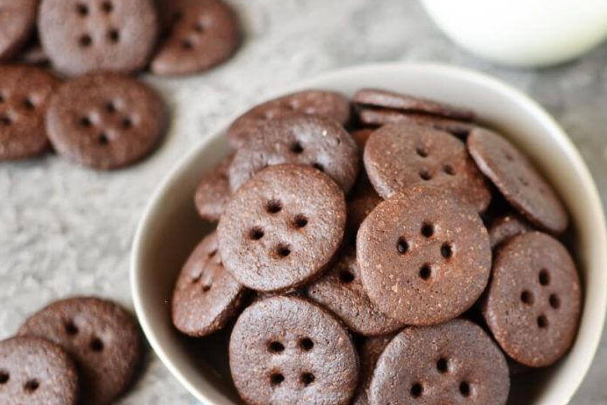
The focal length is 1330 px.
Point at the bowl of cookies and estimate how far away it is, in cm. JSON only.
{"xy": [379, 268], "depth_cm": 43.4}
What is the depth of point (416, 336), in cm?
44.0
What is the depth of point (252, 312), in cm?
44.3
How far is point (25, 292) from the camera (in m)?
0.516
